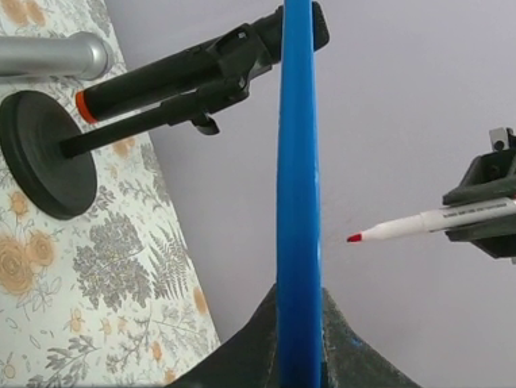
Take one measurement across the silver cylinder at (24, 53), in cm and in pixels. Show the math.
Real size ≈ 3.1 cm
Edges: (24, 37), (24, 75)
Size in the image = 75 - 37 = 38 px
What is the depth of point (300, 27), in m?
0.109
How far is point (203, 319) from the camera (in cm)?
72.5
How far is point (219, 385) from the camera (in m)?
0.078
